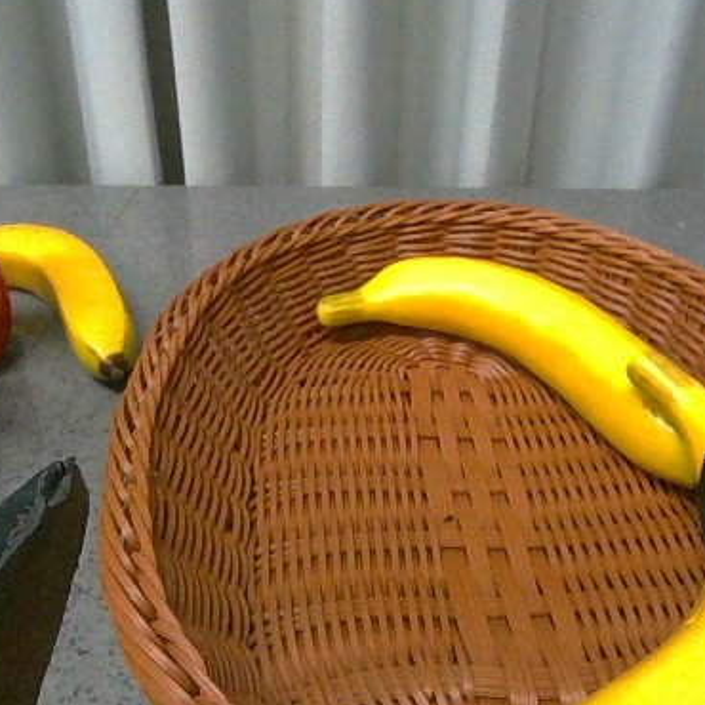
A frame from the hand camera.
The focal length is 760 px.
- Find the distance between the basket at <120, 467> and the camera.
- roughly 240mm
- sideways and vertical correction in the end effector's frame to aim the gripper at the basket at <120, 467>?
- left: 67mm / down: 95mm
